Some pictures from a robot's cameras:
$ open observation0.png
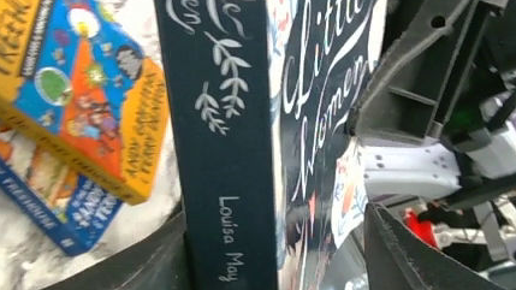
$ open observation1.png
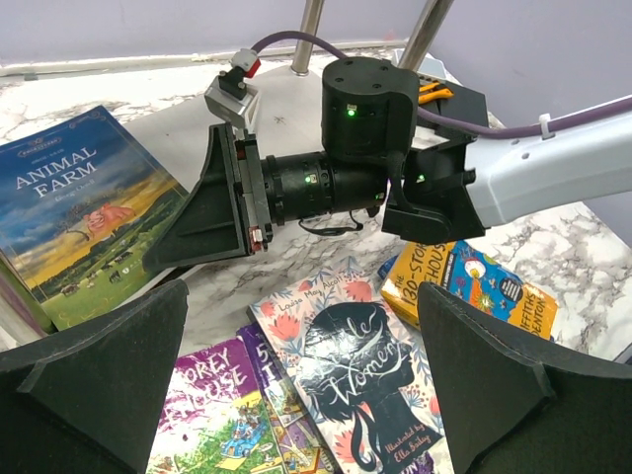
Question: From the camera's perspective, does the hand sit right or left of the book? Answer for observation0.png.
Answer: Right.

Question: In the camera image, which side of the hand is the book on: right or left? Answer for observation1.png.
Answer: Left.

